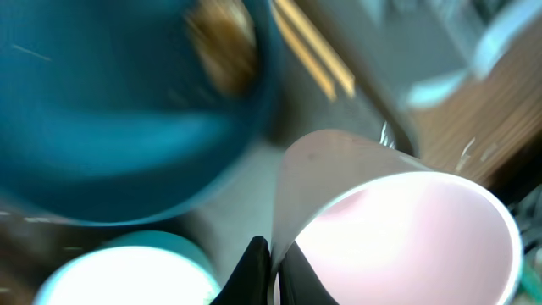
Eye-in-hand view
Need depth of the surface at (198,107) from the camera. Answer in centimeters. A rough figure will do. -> 20 cm
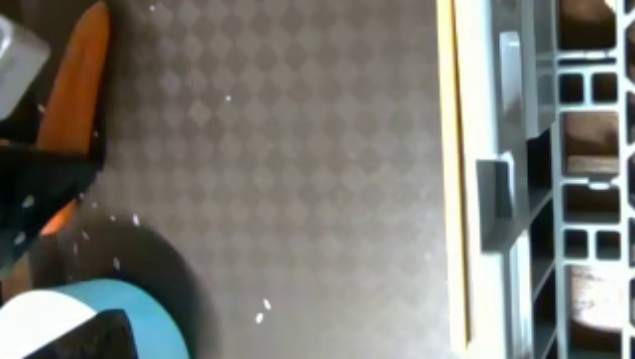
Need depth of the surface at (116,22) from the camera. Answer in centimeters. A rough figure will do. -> 37 cm
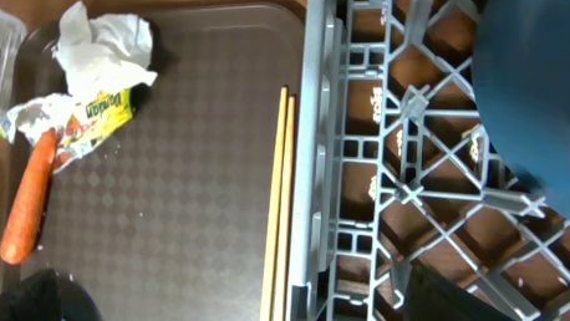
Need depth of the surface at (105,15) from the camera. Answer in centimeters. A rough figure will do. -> 34 cm
